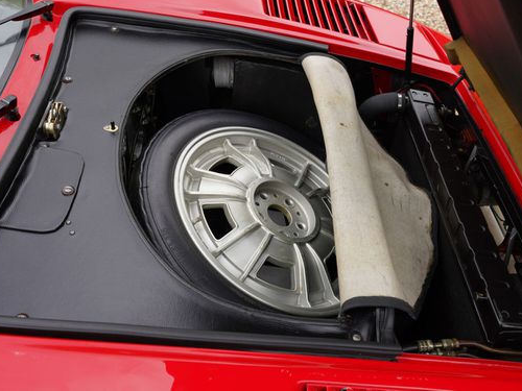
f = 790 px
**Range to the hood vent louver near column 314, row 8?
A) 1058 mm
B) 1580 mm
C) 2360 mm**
C)

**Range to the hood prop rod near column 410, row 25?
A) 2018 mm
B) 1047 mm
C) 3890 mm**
A)

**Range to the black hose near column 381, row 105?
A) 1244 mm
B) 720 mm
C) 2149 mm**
C)

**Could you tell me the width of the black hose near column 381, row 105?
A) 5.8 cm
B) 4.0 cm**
A)

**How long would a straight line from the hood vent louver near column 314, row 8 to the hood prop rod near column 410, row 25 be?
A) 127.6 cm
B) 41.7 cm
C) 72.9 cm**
B)

